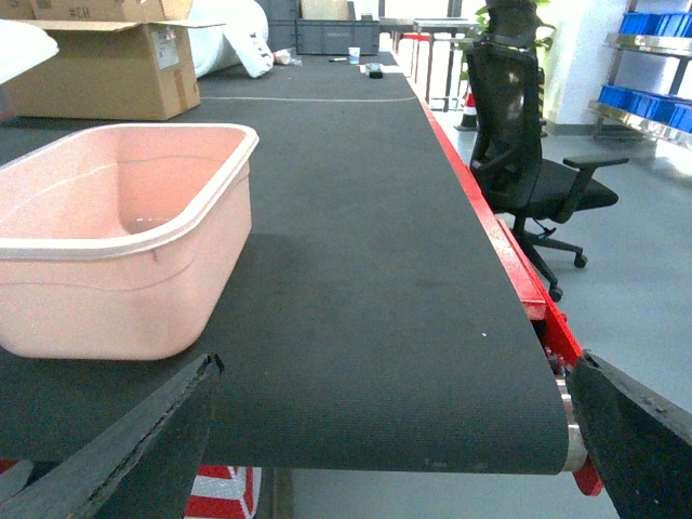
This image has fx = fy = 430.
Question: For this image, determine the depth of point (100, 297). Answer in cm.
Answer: The camera is 33.7 cm from point (100, 297).

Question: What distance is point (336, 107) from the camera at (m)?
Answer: It's about 1.406 m away.

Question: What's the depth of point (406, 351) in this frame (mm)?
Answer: The camera is 420 mm from point (406, 351).

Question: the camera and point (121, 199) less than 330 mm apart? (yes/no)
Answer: No

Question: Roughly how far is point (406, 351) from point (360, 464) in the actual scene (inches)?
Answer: Looks like 4.3 in.

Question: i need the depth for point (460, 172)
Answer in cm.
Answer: The depth is 89.0 cm.

